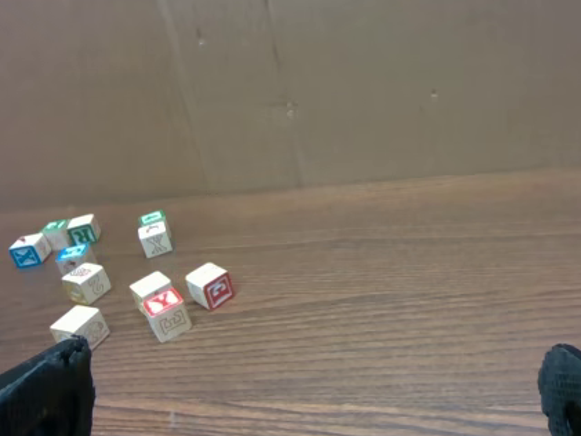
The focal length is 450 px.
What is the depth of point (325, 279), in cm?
43.8
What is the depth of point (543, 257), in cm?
41.3
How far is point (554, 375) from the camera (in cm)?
9.1
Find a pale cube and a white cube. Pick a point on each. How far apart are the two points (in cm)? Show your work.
Pale cube: at (210, 284), depth: about 41.3 cm
White cube: at (80, 322), depth: about 38.5 cm
Gap across the image: about 10.9 cm
Depth gap = 41.3 - 38.5 = 2.8 cm
Total distance = sqrt(gap across the image^2 + depth gap^2) = sqrt(10.9^2 + 2.8^2) = 11.3 cm
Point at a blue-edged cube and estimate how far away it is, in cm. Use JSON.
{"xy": [29, 250], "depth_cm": 55.2}
